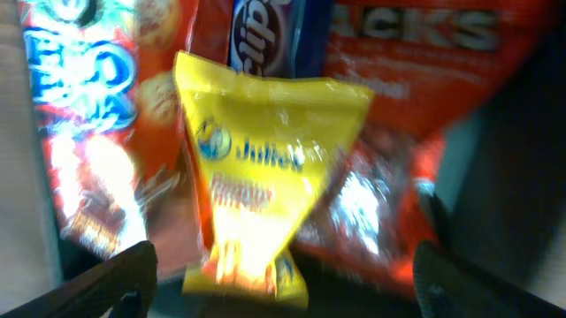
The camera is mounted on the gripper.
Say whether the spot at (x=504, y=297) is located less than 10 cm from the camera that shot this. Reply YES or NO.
YES.
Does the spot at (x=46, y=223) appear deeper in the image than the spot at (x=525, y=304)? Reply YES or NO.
YES.
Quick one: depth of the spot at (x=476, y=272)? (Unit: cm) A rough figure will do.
7 cm.
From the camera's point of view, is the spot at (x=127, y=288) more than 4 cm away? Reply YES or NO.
YES.
